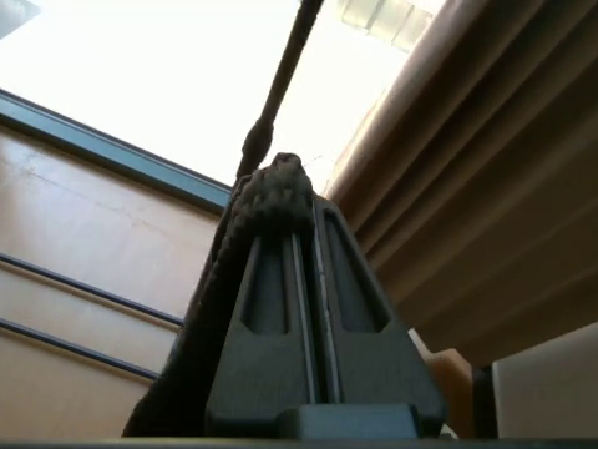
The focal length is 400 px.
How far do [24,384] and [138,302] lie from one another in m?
0.31

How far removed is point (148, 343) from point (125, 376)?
0.305 feet

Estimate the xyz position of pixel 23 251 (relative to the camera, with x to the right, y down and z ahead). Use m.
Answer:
(-0.725, 0.071, 1.004)

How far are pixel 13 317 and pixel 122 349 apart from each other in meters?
0.28

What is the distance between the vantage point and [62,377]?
2.902 ft

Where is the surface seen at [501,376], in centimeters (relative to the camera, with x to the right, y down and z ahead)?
(59.9, 44.9, 122.9)

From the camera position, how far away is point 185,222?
1247mm

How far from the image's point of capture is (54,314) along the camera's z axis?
0.95 metres

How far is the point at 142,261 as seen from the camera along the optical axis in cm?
111.7

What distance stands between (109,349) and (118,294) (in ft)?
0.49

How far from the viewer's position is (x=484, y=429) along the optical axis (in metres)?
1.21

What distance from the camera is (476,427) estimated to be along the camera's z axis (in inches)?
48.45

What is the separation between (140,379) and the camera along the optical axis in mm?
966

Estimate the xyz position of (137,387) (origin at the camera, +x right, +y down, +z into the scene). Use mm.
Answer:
(-389, 394, 944)

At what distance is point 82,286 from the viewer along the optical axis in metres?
1.02

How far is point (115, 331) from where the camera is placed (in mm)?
983

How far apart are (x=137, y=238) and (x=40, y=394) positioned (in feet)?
1.52

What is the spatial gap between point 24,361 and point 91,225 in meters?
0.39
